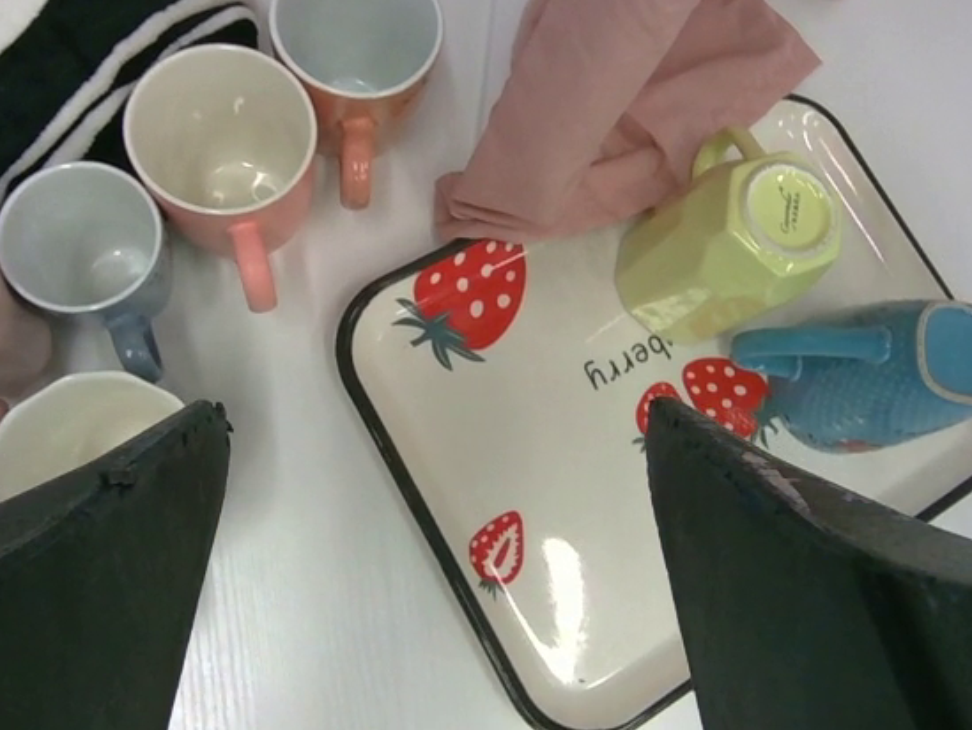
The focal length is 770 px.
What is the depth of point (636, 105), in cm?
45.6
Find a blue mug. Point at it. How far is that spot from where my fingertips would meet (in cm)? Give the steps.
Where the fingertips would meet: pixel (434, 417), depth ≈ 14.9 cm
Blue mug: pixel (882, 372), depth ≈ 36.9 cm
Forward = object depth − fingertip depth = 36.9 − 14.9 = 22.0 cm
Right of the fingertips ≈ 21.5 cm
Down from the fingertips ≈ 0.7 cm
Distance = √(forward² + right² + down²) = √(22.0² + 21.5² + 0.7²) = 30.8 cm
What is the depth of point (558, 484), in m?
0.418
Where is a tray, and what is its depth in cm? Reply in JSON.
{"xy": [496, 406], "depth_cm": 42.3}
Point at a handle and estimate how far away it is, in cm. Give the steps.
Position in the image: (252, 261)
Edge pixels: (242, 221), (265, 311)
Span in the image = √((265 − 242)² + (311 − 221)²) = 93 px
Real span ≈ 4.1 cm
Distance from the camera = focal length × real span / span in the image = 770 × 4.1 / 93 = 33.9 cm
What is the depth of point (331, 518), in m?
0.399
